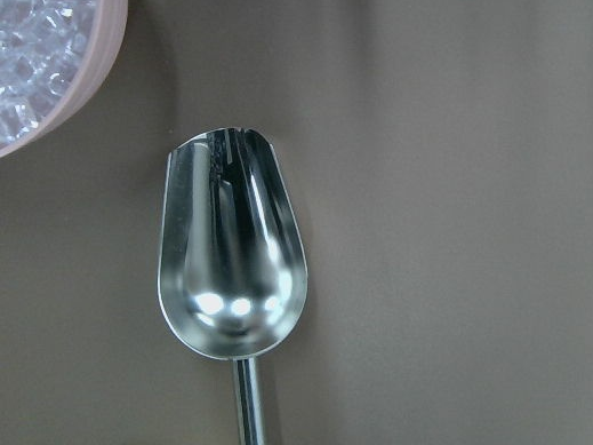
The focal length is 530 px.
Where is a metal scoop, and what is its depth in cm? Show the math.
Location: (232, 276)
Edges: (157, 279), (305, 292)
Size in pixels = √((305 − 157)² + (292 − 279)²) = 149 px
Real size ≈ 9.6 cm
Depth = focal length × real size ÷ size in pixels = 530 × 9.6 ÷ 149 = 34.1 cm
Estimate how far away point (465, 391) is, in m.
0.39
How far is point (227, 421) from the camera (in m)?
0.39
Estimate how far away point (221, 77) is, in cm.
35.8
